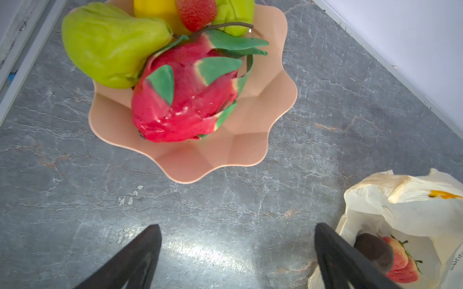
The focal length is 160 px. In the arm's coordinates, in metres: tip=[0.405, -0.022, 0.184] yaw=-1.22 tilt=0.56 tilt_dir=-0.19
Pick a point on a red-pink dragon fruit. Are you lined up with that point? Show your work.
Red-pink dragon fruit: at (188, 88)
Going straight down, the gripper lands at: (199, 177)
Error right in the image ≈ -0.021 m
Error up in the image ≈ 0.097 m
Image right, in the arm's axes = (cos(yaw), sin(yaw)) = (cos(-1.22), sin(-1.22)) = (0.344, -0.939)
Image up, in the arm's axes = (-sin(yaw), cos(yaw)) = (0.939, 0.344)
Move = error right · image right + error up · image up = -0.021 · (0.344, -0.939) + 0.097 · (0.939, 0.344) = (0.084, 0.053) m
Target = tip + move = (0.405, -0.022) + (0.084, 0.053) = (0.489, 0.031) m
Distance to move = √(0.084² + 0.053²) = 0.099 m
Lined up (within 0.02 m)? 0.099 ≥ 0.02, so no
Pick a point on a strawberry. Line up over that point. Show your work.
Strawberry: at (196, 11)
Going straight down, the gripper lands at: (199, 177)
Error right in the image ≈ -0.013 m
Error up in the image ≈ 0.165 m
Image right, in the arm's axes = (cos(yaw), sin(yaw)) = (cos(-1.22), sin(-1.22)) = (0.344, -0.939)
Image up, in the arm's axes = (-sin(yaw), cos(yaw)) = (0.939, 0.344)
Move = error right · image right + error up · image up = -0.013 · (0.344, -0.939) + 0.165 · (0.939, 0.344) = (0.150, 0.069) m
Target = tip + move = (0.405, -0.022) + (0.150, 0.069) = (0.555, 0.047) m
Distance to move = √(0.150² + 0.069²) = 0.165 m
Lined up before the move (within 0.02 m)? 0.165 ≥ 0.02, so no
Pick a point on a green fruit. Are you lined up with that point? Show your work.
Green fruit: at (110, 40)
Going straight down, the gripper lands at: (199, 177)
Error right in the image ≈ -0.083 m
Error up in the image ≈ 0.128 m
Image right, in the arm's axes = (cos(yaw), sin(yaw)) = (cos(-1.22), sin(-1.22)) = (0.344, -0.939)
Image up, in the arm's axes = (-sin(yaw), cos(yaw)) = (0.939, 0.344)
Move = error right · image right + error up · image up = -0.083 · (0.344, -0.939) + 0.128 · (0.939, 0.344) = (0.092, 0.122) m
Target = tip + move = (0.405, -0.022) + (0.092, 0.122) = (0.497, 0.100) m
Distance to move = √(0.092² + 0.122²) = 0.153 m
Lined up (within 0.02 m)? 0.153 ≥ 0.02, so no
